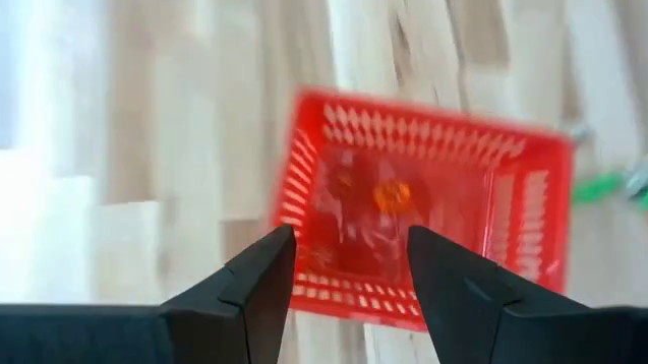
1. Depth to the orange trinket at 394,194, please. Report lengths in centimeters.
23 cm
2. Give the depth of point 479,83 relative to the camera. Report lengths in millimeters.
242 mm
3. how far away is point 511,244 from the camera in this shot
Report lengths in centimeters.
21 cm
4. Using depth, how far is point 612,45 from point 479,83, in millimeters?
111 mm
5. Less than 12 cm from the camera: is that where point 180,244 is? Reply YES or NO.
NO
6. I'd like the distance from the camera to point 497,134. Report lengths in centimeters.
20 cm
